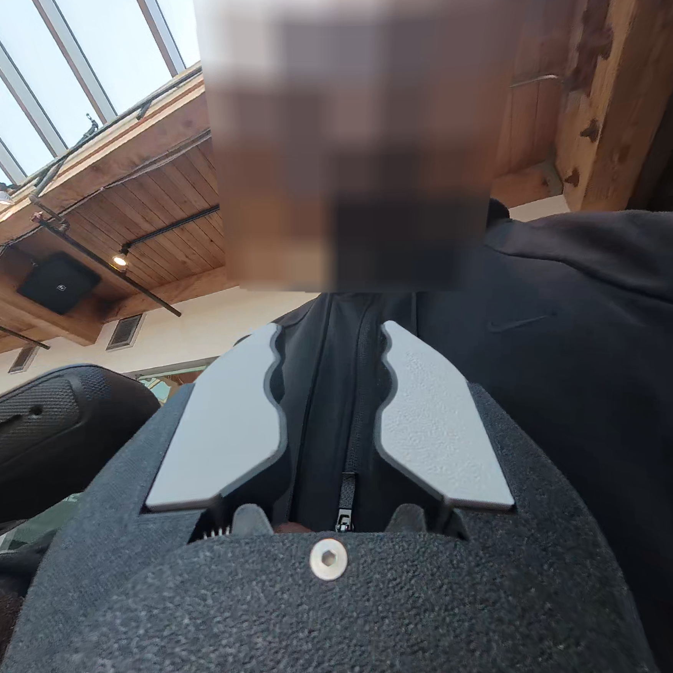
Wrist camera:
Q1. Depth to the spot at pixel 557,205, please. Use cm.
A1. Approximately 197.9 cm.

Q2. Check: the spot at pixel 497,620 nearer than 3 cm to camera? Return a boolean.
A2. False

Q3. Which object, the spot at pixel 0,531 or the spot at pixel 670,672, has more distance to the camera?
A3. The spot at pixel 670,672.

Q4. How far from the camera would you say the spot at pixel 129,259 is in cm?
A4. Approximately 313.9 cm.

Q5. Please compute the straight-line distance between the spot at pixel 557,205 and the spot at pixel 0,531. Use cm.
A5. Approximately 254.3 cm.

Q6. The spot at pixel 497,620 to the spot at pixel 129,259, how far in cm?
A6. Approximately 384.2 cm.

